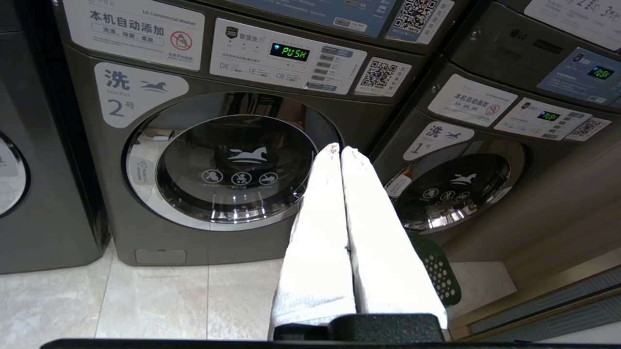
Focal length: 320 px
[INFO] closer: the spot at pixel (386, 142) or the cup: Not in this picture
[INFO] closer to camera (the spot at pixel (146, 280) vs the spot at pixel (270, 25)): The spot at pixel (270, 25)
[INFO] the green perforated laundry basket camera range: 49 in
